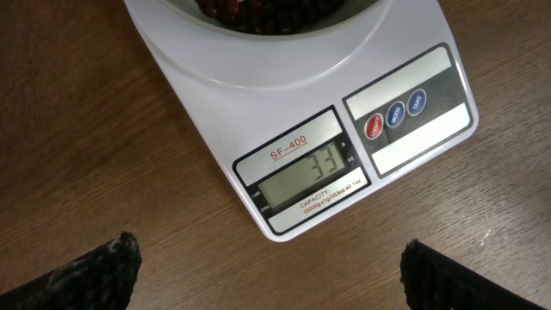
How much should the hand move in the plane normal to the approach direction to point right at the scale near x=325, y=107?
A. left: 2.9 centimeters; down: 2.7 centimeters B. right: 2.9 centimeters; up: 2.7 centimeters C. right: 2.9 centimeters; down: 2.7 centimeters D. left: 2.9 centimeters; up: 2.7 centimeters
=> B. right: 2.9 centimeters; up: 2.7 centimeters
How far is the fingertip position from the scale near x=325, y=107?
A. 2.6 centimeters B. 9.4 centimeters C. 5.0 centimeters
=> B. 9.4 centimeters
